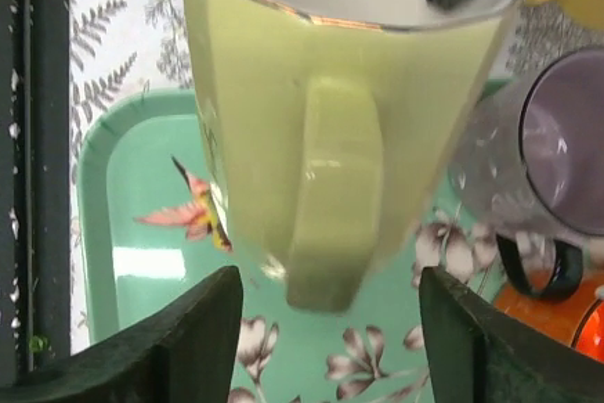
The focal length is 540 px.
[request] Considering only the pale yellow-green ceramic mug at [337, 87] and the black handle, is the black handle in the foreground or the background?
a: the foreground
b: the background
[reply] b
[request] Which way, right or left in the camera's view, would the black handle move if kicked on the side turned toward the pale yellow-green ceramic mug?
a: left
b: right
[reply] b
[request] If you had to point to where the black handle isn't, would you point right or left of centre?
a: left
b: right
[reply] a
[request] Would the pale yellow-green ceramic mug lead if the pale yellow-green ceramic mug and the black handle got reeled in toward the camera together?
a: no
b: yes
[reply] b
